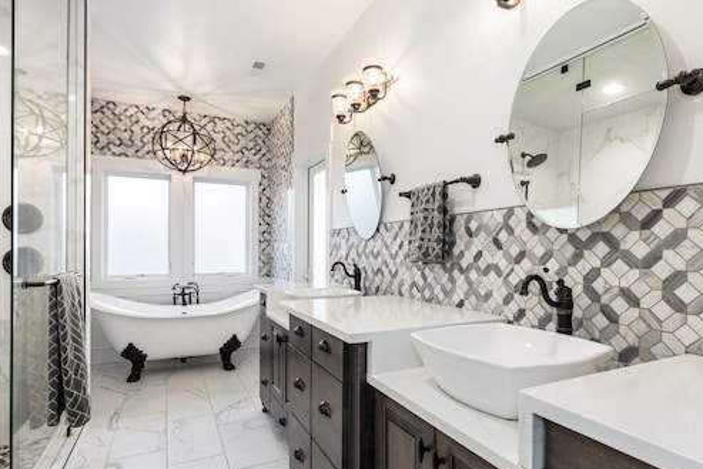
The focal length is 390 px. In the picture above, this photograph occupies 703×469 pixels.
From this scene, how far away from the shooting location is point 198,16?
2.87 m

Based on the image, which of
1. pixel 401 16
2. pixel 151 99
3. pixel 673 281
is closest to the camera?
pixel 673 281

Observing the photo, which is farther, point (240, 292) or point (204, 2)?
point (240, 292)

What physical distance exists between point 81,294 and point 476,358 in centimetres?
255

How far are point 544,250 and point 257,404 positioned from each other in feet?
8.22

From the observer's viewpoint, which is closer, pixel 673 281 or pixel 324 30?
pixel 673 281

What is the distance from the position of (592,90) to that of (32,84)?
238cm

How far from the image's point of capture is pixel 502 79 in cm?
166

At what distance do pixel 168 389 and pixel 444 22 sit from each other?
3422mm

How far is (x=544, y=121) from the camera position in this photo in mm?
1440

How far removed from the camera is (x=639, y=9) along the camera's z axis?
116cm

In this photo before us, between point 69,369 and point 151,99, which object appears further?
point 151,99

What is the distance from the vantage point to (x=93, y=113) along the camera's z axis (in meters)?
4.30

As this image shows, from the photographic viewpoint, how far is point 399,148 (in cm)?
235

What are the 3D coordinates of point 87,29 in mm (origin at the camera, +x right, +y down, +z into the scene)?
(-1814, -1403, 2809)

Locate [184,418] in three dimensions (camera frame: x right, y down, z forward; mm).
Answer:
(-1201, 1331, 2755)

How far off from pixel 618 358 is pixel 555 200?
1.78ft

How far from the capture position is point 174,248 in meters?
4.61

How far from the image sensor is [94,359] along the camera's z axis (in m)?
4.01

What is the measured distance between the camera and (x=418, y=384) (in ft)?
3.98

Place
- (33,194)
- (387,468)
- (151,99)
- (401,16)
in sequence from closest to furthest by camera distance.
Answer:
(387,468) → (33,194) → (401,16) → (151,99)

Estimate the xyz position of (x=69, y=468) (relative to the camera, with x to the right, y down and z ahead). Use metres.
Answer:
(-1.56, 1.30, 2.10)

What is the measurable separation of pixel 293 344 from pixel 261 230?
130 inches
